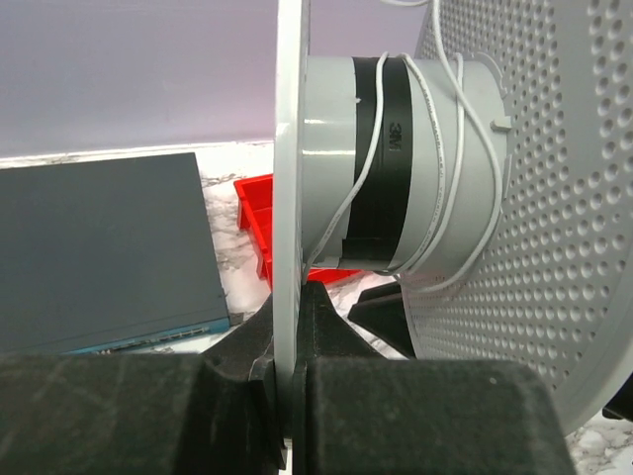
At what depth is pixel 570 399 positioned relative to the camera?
3.52 inches

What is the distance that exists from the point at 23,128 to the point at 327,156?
2.153ft

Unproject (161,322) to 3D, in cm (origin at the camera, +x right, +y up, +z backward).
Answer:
(-19.6, -10.0, -48.1)

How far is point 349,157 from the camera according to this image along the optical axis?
0.382ft

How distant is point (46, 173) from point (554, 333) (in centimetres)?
65.0

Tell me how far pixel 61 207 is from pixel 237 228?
0.802 ft

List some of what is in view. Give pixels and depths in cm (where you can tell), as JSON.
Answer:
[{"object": "grey hub", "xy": [396, 158], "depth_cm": 11.7}, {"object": "flange", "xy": [289, 198], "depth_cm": 6.7}, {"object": "thin white cable", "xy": [440, 150]}]

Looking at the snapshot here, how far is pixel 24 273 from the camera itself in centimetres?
47.5

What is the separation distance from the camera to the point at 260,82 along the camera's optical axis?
628 mm

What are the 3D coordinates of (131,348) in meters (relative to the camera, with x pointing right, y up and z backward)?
(-0.241, -0.136, -0.493)

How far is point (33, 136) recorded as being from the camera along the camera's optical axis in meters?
0.59

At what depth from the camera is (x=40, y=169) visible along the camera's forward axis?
21.66 inches

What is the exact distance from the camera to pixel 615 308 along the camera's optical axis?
78 millimetres

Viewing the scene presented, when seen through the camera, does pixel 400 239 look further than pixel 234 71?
No

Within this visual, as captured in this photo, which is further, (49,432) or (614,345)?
(614,345)

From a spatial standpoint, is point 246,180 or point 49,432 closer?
point 49,432

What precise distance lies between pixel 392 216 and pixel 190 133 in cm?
63.3

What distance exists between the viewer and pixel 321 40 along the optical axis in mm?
593
